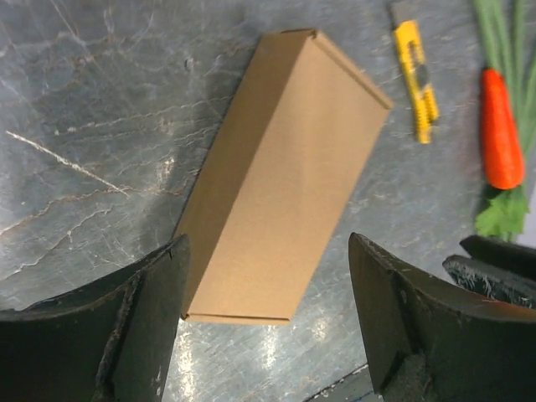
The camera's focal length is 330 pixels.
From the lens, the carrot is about 41.2 cm away.
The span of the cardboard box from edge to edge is 10.1 cm.
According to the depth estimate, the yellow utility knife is 29.2 cm from the camera.
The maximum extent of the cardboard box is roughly 18.0 cm.
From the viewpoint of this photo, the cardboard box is 19.5 cm away.
